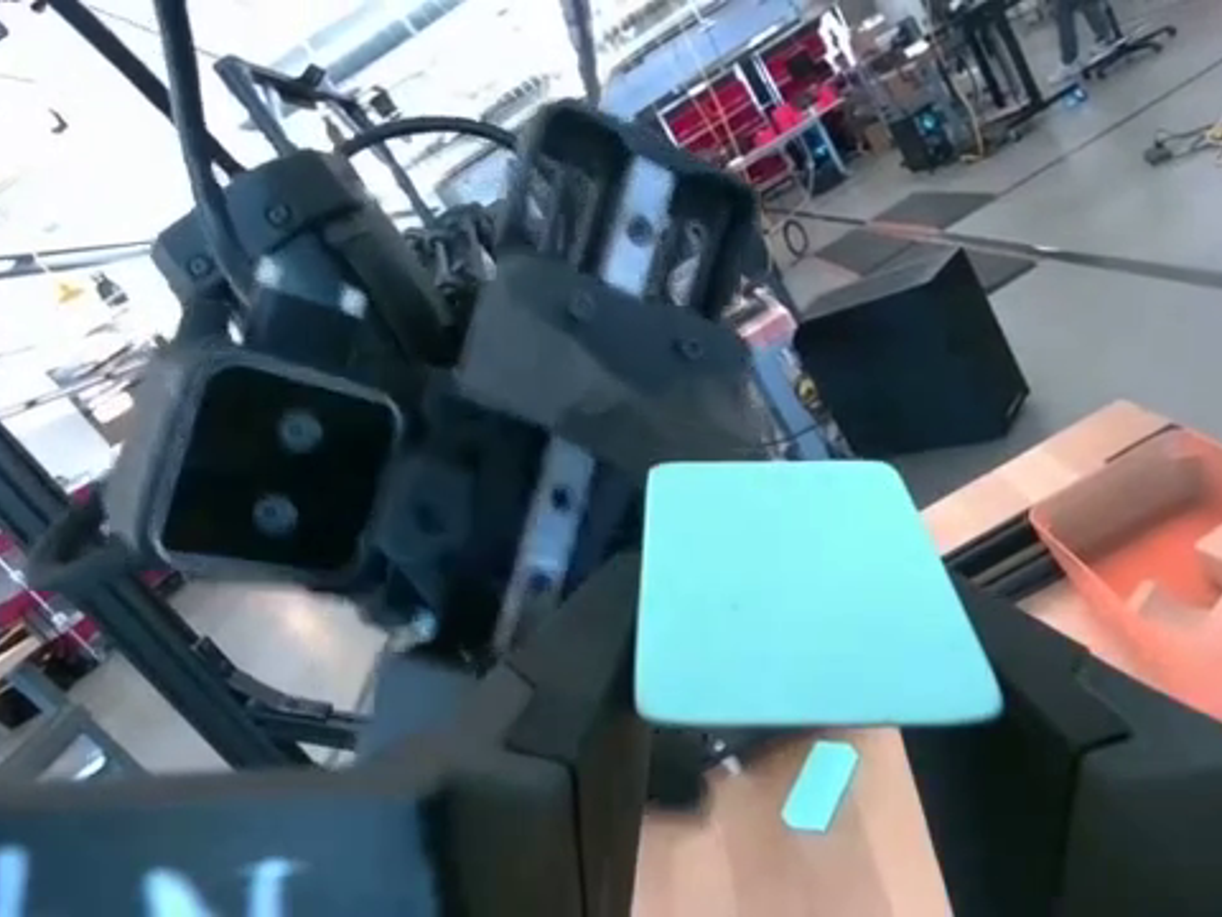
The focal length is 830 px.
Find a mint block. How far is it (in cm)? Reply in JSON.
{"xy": [808, 630], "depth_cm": 7.5}
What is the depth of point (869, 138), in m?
5.578
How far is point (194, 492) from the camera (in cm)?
16.5
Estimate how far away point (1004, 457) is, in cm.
254.1
